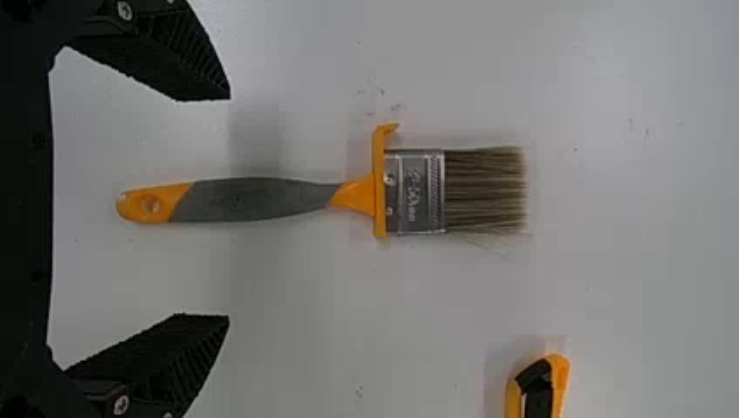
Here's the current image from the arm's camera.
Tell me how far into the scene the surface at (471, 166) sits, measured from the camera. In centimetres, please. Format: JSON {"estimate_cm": 22.2}
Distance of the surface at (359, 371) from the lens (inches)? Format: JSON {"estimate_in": 9.0}
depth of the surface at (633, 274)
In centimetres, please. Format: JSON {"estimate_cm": 24.9}
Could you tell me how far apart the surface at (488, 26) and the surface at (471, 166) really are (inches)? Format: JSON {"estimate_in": 3.4}
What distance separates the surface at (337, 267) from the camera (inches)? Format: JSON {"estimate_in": 8.8}
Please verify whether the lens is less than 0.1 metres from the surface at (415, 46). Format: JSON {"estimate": false}
